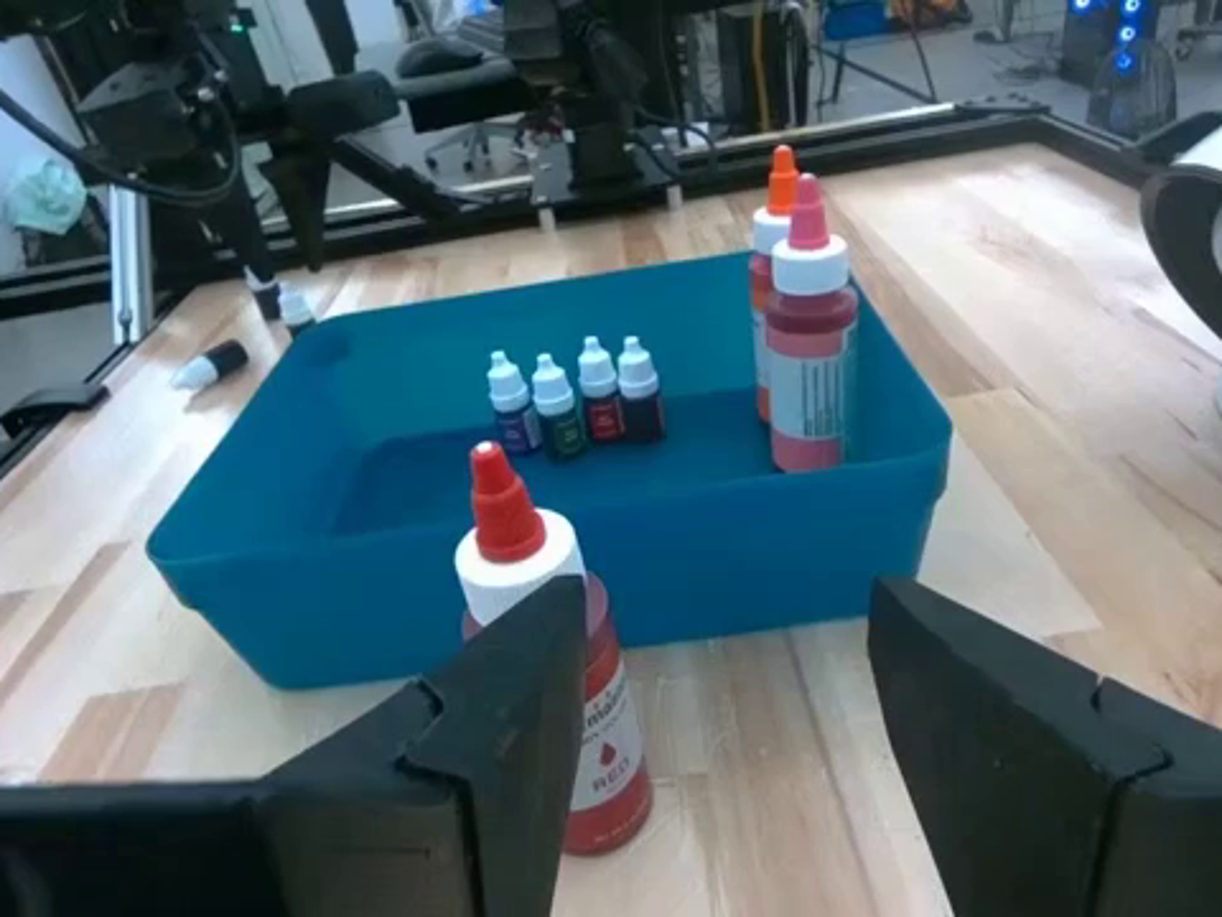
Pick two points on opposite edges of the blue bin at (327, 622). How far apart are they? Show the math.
Actual span: about 24.8 cm
Opposite edges: (158, 526), (942, 414)
Span in the image = sqrt((942 - 158)^2 + (526 - 414)^2) = 792 px
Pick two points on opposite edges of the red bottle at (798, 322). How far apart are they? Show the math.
Actual span: about 3.3 cm
Opposite edges: (767, 322), (856, 322)
Span in the image = 856 - 767 = 89 px
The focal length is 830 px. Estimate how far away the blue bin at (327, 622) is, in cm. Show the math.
Distance from the camera = focal length * actual span / span in the image = 830 * 24.8 / 792 = 26.0 cm
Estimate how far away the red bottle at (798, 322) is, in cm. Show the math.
Distance from the camera = focal length * actual span / span in the image = 830 * 3.3 / 89 = 30.8 cm
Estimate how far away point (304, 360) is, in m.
0.378
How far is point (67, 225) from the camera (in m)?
3.064
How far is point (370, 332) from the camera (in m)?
0.392
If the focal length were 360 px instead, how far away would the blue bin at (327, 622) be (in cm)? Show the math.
Distance from the camera = focal length * actual span / span in the image = 360 * 24.8 / 792 = 11.3 cm
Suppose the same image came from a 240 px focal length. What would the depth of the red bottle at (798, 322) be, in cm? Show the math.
Distance from the camera = focal length * actual span / span in the image = 240 * 3.3 / 89 = 8.9 cm
